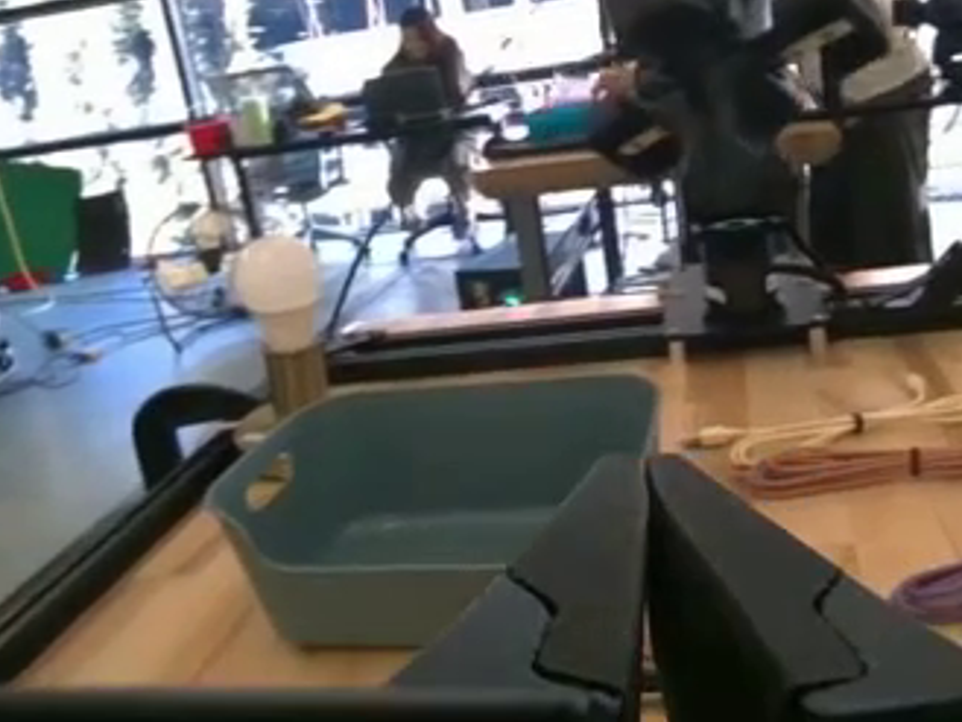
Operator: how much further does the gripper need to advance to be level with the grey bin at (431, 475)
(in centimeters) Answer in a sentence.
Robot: Along where the gripper points, the separation between its tips and the grey bin at (431, 475) is 38.6cm.
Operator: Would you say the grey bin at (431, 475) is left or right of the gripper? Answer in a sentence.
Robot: Aligning the TCP with the grey bin at (431, 475) requires a shift to the left.
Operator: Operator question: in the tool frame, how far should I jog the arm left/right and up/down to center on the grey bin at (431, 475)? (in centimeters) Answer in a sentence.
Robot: The sideways and vertical offset from the gripper's axis to the grey bin at (431, 475) is 8.4cm left and 20.2cm down.
